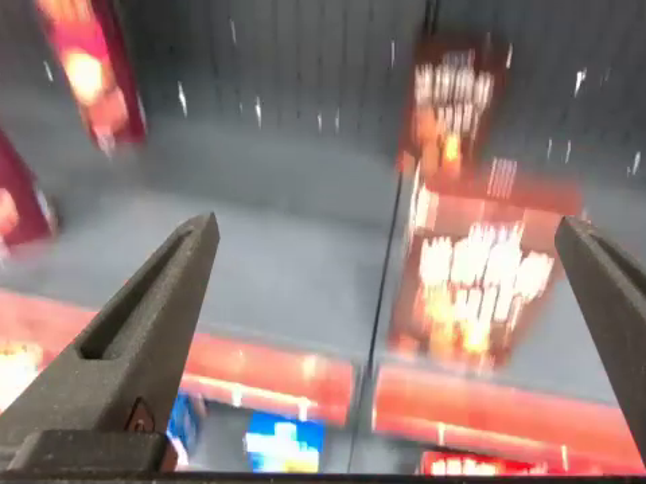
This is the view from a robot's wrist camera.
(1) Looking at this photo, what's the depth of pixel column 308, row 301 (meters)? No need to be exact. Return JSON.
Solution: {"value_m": 0.37}
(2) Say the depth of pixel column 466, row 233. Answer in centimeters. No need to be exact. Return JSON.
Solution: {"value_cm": 24}
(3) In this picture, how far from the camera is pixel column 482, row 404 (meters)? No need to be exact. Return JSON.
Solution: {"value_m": 0.32}
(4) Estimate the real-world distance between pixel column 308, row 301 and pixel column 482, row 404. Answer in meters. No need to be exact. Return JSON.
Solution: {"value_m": 0.16}
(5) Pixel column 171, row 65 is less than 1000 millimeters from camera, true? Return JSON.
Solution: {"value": true}
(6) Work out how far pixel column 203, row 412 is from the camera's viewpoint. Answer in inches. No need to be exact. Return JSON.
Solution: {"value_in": 28}
